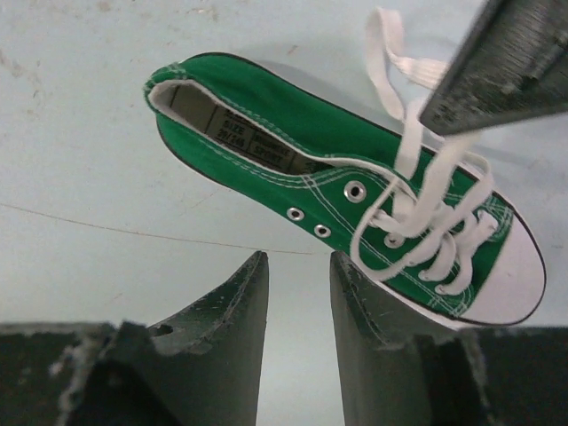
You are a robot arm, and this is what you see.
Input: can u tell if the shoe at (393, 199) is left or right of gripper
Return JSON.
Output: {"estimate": "right"}
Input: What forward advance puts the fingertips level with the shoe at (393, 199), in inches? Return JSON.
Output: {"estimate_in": 1.4}
